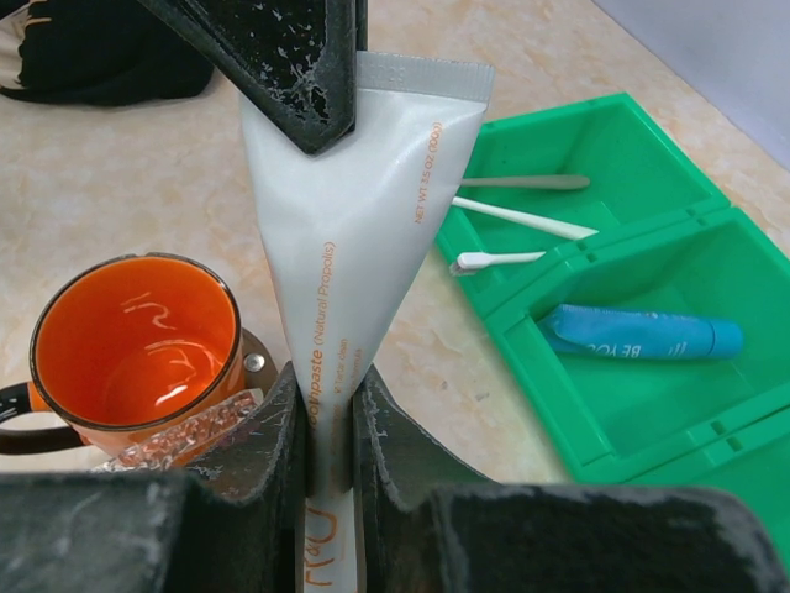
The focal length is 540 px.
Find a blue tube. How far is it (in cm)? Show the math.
Pixel: (585, 330)
Edge pixels: (638, 358), (642, 311)
Span in pixels = √((642 - 638)² + (358 - 311)²) = 47 px
Real span ≈ 3.2 cm
Distance = focal length · real span / span in pixels = 540 · 3.2 / 47 = 36.8 cm
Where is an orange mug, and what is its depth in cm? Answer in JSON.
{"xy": [142, 346], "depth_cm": 29.4}
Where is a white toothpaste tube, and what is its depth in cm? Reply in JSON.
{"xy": [353, 203], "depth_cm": 10.2}
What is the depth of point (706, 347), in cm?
35.5
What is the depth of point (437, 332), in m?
0.38
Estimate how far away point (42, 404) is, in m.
0.22
